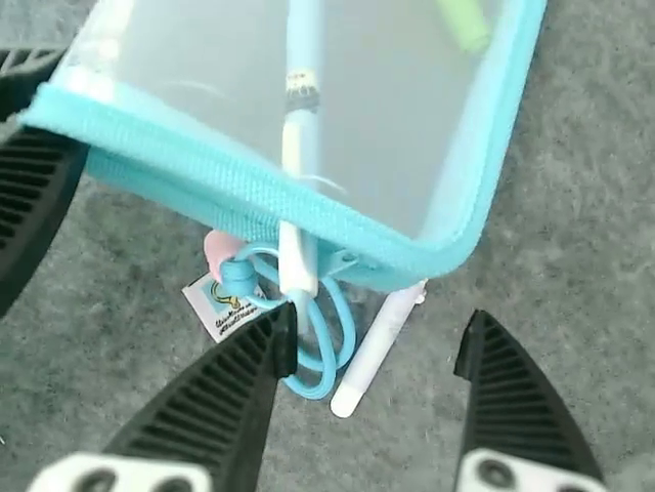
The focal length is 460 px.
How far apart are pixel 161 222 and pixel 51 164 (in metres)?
0.084

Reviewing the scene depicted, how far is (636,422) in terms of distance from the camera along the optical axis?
8.67 inches

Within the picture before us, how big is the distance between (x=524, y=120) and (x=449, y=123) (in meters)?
0.040

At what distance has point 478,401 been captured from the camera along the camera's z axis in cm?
9.5

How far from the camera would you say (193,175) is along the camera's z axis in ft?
0.441

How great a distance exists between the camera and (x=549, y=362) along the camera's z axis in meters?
0.217

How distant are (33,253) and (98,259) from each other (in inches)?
3.82

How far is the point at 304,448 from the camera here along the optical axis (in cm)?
22.0

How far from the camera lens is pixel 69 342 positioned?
0.214 meters

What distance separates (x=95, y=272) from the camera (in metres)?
0.211

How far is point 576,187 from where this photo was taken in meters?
0.210

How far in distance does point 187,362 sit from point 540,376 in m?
0.163

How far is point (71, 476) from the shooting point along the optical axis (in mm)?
72

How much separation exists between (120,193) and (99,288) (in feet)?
0.146

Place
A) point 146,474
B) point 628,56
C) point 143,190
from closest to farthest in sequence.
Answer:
point 146,474, point 143,190, point 628,56

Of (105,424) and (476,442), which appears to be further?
(105,424)

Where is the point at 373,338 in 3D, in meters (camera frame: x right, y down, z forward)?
(0.016, 0.042, 0.208)

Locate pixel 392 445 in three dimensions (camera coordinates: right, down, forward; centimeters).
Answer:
(2.6, 9.5, 22.0)

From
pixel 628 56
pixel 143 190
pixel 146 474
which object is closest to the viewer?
pixel 146 474

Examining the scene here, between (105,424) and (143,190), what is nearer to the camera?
(143,190)

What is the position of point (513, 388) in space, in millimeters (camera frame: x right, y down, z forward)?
(37, 30, 98)

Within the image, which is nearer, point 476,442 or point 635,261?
point 476,442

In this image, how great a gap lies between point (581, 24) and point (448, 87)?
69mm
